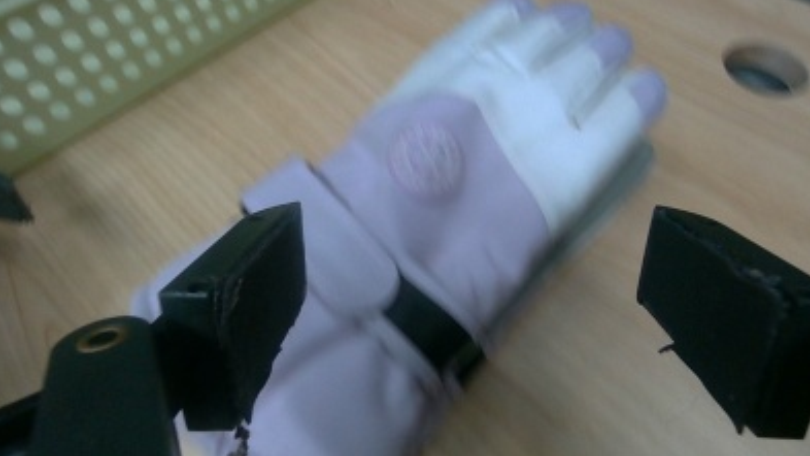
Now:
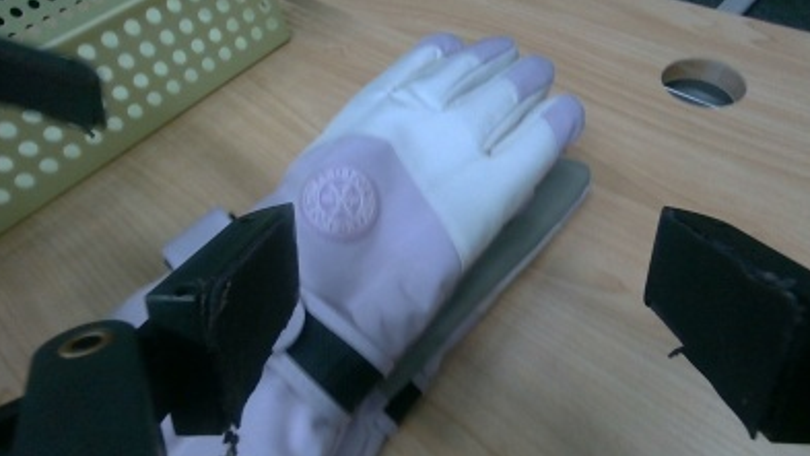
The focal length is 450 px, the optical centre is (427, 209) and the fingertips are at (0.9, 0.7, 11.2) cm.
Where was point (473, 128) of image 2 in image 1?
[562, 98]
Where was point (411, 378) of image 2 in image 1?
[482, 344]
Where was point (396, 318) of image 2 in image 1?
[486, 284]
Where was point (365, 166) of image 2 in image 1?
[452, 126]
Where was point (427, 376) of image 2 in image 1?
[492, 343]
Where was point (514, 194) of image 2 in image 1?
[601, 169]
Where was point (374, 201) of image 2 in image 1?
[459, 163]
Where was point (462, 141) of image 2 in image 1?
[551, 109]
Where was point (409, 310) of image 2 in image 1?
[498, 276]
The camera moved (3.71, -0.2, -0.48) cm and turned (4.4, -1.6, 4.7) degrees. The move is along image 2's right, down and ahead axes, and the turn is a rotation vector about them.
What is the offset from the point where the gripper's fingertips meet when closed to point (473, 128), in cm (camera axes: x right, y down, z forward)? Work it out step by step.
Same point in image 1: (562, 98)
Lens distortion: small
Corrected for the turn = (562, 98) rotated by (-4.4, 1.6, -4.7) degrees = (565, 122)
Parallax in x = 565 - 473 = 92 px
Pixels from centre = 565 - 427 = 138 px
Depth = (focal length × move right - pixels from centre × move ahead) / parallax = (450 × 3.71 - 138 × (-0.48)) / 92 = (1669.5 - (-66.24)) / 92 = 1735.74 / 92 = 18.9 cm
Right of the camera = (x - centre x) × depth / focal length = (473 - 427) × 18.9 / 450 = 1.9 cm
Down from the camera = (y - centre y) × depth / focal length = (128 - 209) × 18.9 / 450 = -3.4 cm
From the fingertips = (right, down, depth) - fingertips = (1.9, -3.4, 18.9) - (0.9, 0.7, 11.2) = (1.0, -4.1, 7.7) cm
Would closing now pinch that exact spot? no
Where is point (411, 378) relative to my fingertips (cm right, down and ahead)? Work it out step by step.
Same point in image 1: (482, 344)
Lens distortion: small
Corrected for the turn = (482, 344) rotated by (-4.4, 1.6, -4.7) degrees = (509, 378)
Parallax in x = 509 - 411 = 98 px
Pixels from centre = 509 - 427 = 82 px
Depth = (focal length × move right - pixels from centre × move ahead) / parallax = (450 × 3.71 - 82 × (-0.48)) / 98 = (1669.5 - (-39.36)) / 98 = 1708.86 / 98 = 17.4 cm
Right of the camera = (x - centre x) × depth / focal length = (411 - 427) × 17.4 / 450 = -0.6 cm
Down from the camera = (y - centre y) × depth / focal length = (378 - 209) × 17.4 / 450 = 6.5 cm
From the fingertips = (right, down, depth) - fingertips = (-0.6, 6.5, 17.4) - (0.9, 0.7, 11.2) = (-1.5, 5.8, 6.2) cm
Would closing now pinch that exact spot? no
